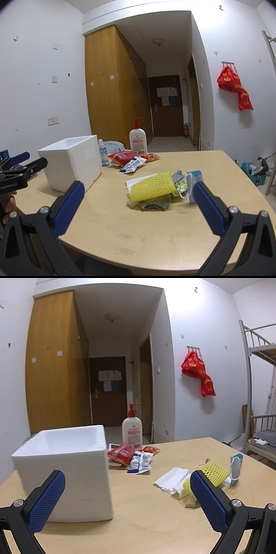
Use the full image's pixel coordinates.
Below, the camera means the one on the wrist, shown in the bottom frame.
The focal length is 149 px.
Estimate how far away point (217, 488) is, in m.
0.078
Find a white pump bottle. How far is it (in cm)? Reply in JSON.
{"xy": [131, 428], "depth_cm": 57.6}
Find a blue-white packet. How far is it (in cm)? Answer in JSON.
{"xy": [139, 463], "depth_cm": 47.3}
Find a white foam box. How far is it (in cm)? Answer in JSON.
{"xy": [69, 467], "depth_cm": 21.8}
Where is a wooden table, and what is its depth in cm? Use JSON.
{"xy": [138, 524], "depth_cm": 24.7}
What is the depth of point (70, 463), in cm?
21.7
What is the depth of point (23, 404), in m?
1.452
